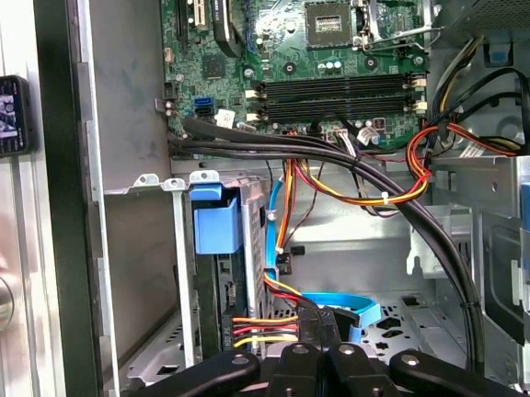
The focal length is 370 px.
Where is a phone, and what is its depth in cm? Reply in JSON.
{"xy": [15, 102], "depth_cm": 36.1}
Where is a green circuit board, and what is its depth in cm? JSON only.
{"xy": [272, 13], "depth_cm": 34.0}
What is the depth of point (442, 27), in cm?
30.4
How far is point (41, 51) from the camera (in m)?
0.192
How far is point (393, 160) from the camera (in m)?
0.306
